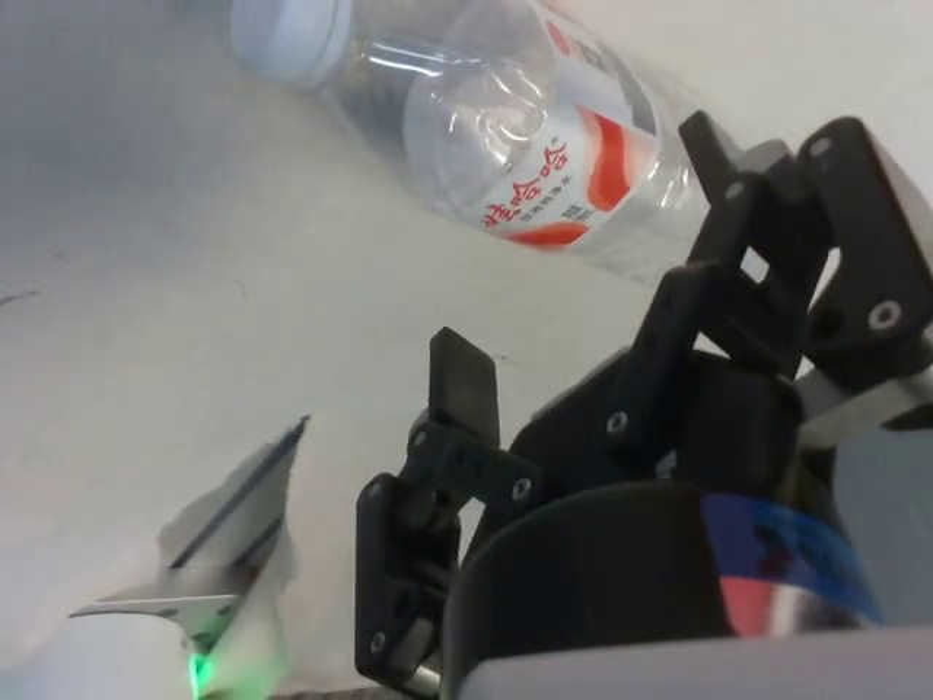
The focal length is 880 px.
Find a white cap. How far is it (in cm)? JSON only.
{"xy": [293, 43], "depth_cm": 21.4}
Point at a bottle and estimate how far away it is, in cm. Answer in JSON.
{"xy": [516, 124], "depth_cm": 24.2}
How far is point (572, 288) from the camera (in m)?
0.423
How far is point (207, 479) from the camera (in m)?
0.452
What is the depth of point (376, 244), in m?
0.352
